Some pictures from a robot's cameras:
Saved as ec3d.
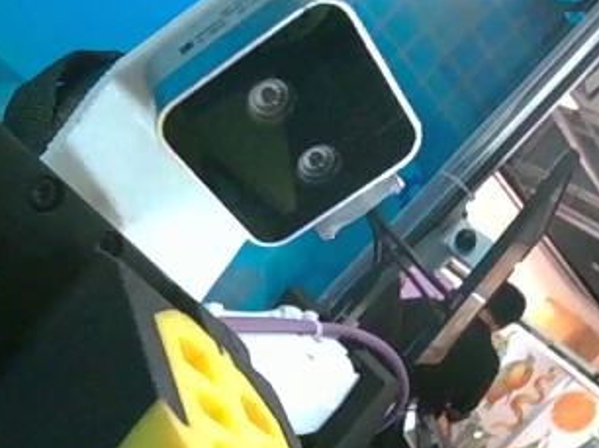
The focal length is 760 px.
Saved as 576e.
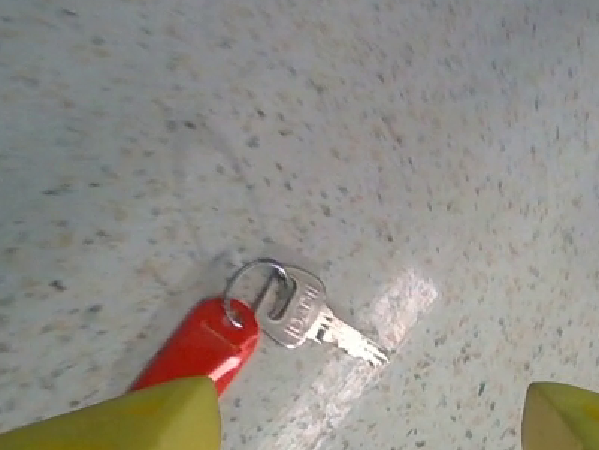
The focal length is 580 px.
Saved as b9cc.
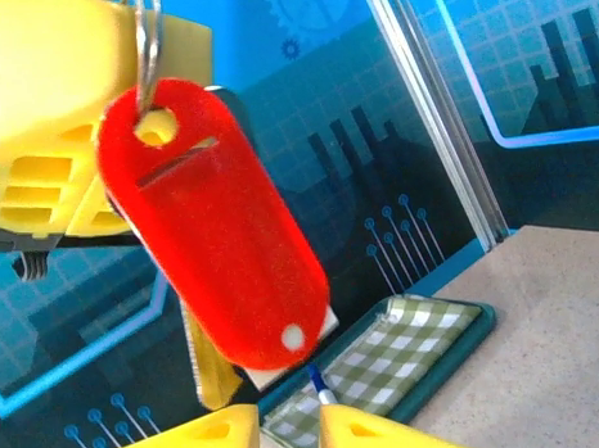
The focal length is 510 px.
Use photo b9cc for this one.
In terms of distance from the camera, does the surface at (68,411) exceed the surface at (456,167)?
no

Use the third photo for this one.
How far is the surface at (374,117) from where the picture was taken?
Estimated at 81.7 centimeters.

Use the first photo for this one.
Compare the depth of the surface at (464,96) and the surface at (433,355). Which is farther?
Probably the surface at (464,96).

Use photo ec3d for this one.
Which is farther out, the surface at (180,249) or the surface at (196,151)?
The surface at (180,249) is further.

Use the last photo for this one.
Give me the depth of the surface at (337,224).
About 80.3 centimeters from the camera.

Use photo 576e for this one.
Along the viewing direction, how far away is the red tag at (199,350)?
Roughly 17.8 centimeters.

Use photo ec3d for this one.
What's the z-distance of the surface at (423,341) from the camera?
64.5 centimeters.

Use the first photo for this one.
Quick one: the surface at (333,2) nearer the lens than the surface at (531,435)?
yes

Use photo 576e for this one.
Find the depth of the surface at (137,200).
17.7 centimeters or so.

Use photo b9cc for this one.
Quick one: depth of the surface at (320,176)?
Estimated at 78.7 centimeters.

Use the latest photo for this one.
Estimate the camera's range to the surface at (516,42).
66.6 centimeters from the camera.

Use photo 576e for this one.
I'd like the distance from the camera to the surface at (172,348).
Close to 17.7 centimeters.

